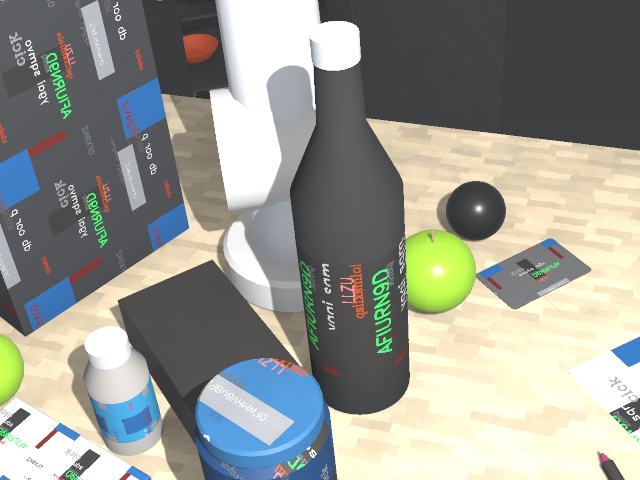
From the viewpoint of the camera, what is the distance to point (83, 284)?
87.9 centimetres

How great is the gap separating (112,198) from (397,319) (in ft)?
0.958

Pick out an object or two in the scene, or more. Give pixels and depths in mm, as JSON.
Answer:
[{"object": "bottle", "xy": [350, 239], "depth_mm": 650}]

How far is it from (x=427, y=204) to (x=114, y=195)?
292 mm

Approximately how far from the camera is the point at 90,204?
0.848 meters

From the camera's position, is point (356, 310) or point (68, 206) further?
point (68, 206)

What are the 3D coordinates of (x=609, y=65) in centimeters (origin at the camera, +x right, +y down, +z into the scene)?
(67.6, -40.8, 234.5)

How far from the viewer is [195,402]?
2.350 ft

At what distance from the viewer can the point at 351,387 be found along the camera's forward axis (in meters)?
0.741

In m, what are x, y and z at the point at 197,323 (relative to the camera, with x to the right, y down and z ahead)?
(-0.095, 0.065, 0.779)

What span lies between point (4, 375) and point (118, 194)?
0.613 feet

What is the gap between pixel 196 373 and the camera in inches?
29.06

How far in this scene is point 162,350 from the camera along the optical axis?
0.759 m

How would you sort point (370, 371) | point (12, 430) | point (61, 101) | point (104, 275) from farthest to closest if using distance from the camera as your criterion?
point (104, 275)
point (61, 101)
point (370, 371)
point (12, 430)

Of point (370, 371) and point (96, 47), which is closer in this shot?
point (370, 371)

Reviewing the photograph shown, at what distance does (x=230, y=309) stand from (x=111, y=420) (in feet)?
0.420

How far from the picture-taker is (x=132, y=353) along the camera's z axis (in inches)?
28.05

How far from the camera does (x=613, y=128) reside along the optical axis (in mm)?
2147
